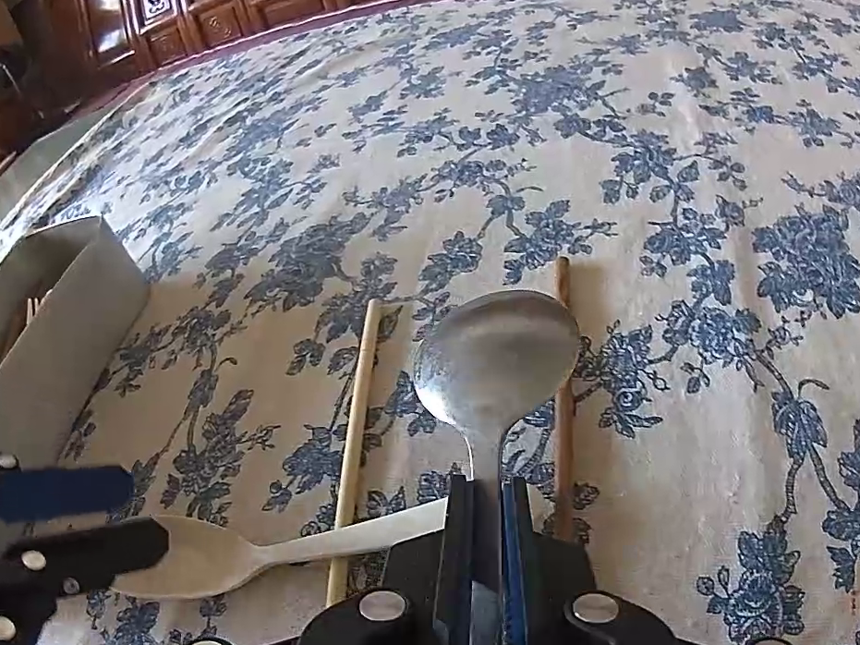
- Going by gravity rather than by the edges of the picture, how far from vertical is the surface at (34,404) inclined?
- 1°
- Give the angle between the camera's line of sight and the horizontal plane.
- 44°
